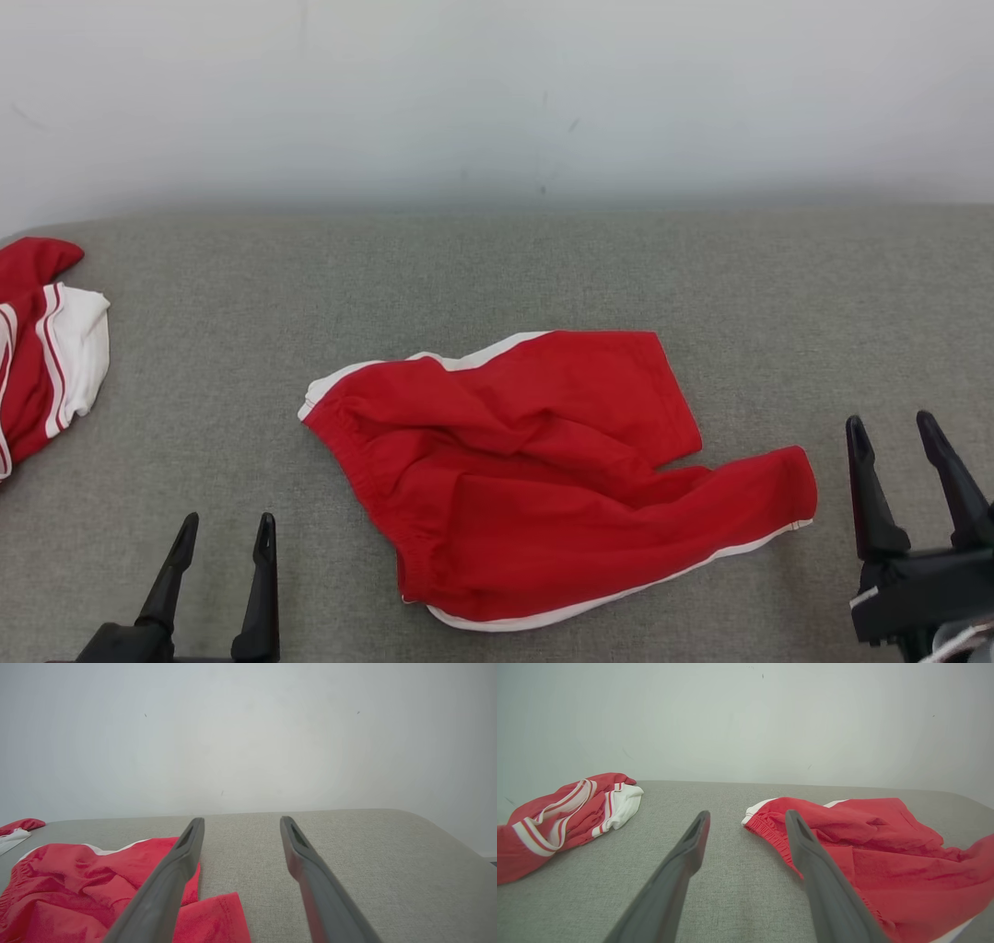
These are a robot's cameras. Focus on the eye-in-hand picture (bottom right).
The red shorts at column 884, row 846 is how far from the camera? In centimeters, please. About 24.3 centimeters
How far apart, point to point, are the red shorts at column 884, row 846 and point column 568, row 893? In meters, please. About 0.379 meters
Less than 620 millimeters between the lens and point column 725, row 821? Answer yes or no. Yes
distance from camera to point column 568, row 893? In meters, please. About 0.193 meters
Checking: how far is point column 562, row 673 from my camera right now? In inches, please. About 18.1 inches
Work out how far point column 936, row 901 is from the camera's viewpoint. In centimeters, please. About 17.6 centimeters
